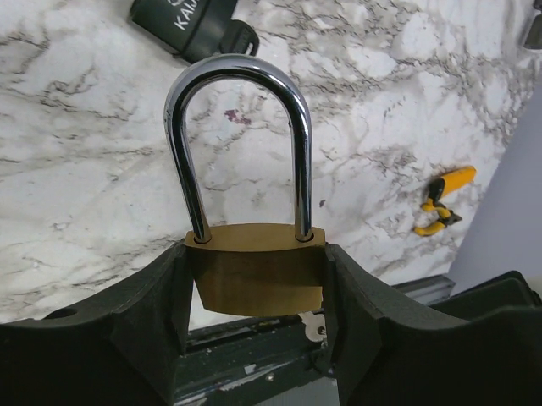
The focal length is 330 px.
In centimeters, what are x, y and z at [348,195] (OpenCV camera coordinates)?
(8.7, -1.3, 38.6)

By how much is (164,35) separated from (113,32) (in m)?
0.033

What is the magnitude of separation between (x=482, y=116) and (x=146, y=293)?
22.56 inches

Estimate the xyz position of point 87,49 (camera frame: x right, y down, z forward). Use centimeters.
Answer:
(-10.7, -9.0, 18.8)

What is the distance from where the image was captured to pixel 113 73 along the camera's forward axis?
0.657 feet

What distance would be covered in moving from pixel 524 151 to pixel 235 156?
0.606 m

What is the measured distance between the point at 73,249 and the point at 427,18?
0.395 metres

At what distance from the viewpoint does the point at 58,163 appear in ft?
0.663

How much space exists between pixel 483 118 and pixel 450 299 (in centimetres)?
41.1

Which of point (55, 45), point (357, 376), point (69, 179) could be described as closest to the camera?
point (357, 376)

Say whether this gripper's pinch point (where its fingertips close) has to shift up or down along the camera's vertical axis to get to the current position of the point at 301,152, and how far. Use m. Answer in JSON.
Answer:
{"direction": "up", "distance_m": 0.038}

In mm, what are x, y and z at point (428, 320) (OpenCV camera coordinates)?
(30, 22, 63)

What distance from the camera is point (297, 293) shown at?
0.475 ft

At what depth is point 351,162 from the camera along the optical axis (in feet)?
1.201

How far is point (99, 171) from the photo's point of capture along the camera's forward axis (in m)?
0.218

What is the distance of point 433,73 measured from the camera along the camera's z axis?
39.0 cm

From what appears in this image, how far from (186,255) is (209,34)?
139 millimetres

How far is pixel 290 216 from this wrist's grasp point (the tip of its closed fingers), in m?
0.195

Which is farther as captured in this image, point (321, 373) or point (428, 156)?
point (321, 373)

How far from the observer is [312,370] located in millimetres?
497

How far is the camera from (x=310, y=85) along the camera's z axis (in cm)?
29.1

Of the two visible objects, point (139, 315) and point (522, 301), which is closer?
point (139, 315)

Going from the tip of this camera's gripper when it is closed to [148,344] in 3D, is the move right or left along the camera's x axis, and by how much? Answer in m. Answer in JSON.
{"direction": "left", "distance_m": 0.026}

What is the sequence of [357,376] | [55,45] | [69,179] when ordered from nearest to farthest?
[357,376] < [55,45] < [69,179]

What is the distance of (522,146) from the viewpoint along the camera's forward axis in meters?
0.616

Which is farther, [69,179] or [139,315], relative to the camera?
[69,179]

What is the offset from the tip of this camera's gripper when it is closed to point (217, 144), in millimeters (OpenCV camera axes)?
(-38, -68, 112)
